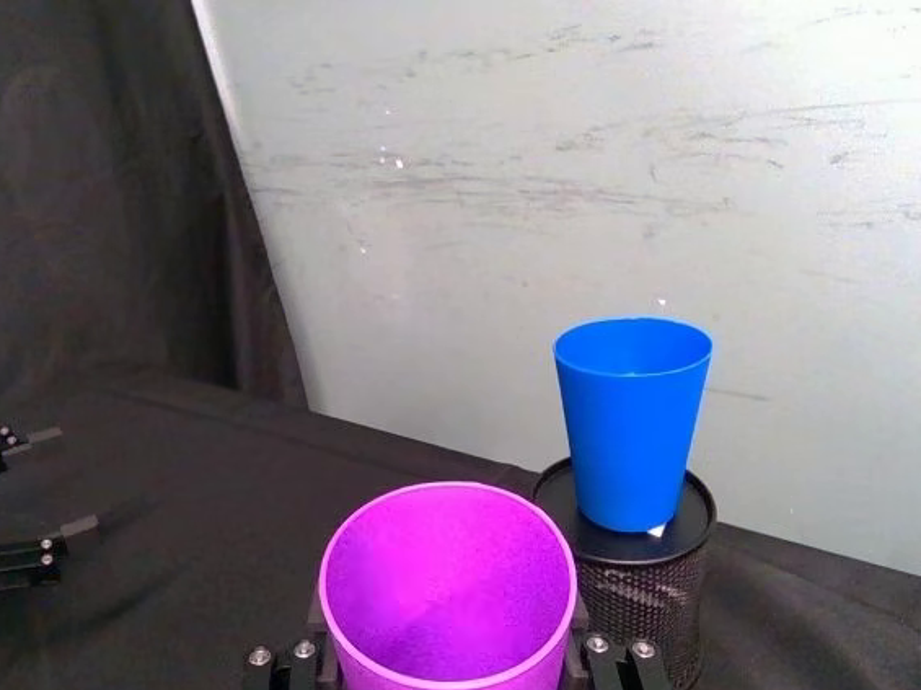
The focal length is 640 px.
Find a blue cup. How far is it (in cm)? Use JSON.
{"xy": [612, 416], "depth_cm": 25.1}
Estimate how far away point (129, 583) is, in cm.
44.3
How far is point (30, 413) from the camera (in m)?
0.718
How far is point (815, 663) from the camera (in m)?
0.315
